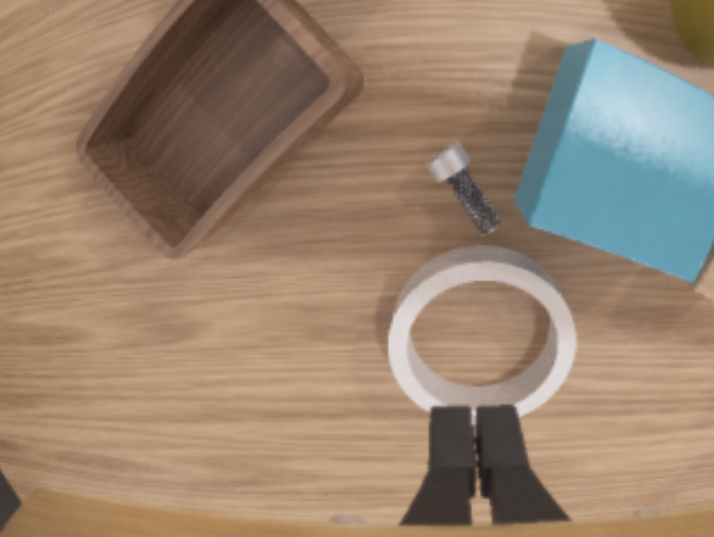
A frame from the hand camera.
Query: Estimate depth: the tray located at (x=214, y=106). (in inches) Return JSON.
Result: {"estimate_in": 9.0}
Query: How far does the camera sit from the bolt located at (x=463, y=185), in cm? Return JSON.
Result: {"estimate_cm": 21.2}
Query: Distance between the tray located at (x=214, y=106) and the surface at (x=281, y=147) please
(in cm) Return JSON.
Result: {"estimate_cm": 6.5}
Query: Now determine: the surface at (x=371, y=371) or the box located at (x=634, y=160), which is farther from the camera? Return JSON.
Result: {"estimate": "surface at (x=371, y=371)"}
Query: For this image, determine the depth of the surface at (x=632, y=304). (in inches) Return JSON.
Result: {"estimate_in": 9.1}
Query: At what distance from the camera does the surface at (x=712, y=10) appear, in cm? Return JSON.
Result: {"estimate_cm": 12.9}
